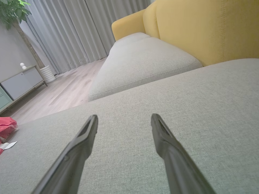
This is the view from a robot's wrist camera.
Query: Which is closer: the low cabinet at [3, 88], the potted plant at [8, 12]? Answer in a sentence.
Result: Between the low cabinet at [3, 88] and the potted plant at [8, 12], the lens is nearest to the low cabinet.
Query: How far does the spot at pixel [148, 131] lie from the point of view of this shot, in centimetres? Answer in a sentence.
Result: The distance between the lens and the spot at pixel [148, 131] is 23.3 centimetres.
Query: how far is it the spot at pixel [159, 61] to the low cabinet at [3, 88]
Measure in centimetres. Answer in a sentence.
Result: The distance from the spot at pixel [159, 61] to the low cabinet at [3, 88] is 244.1 centimetres.
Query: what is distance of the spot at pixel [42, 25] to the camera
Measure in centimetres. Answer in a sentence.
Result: Looking through the camera, the spot at pixel [42, 25] is about 330.7 centimetres away.
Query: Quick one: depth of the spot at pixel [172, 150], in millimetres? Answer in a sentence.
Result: From the lens, the spot at pixel [172, 150] is about 71 millimetres away.
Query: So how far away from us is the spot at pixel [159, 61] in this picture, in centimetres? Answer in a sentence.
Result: Looking through the camera, the spot at pixel [159, 61] is about 63.9 centimetres away.
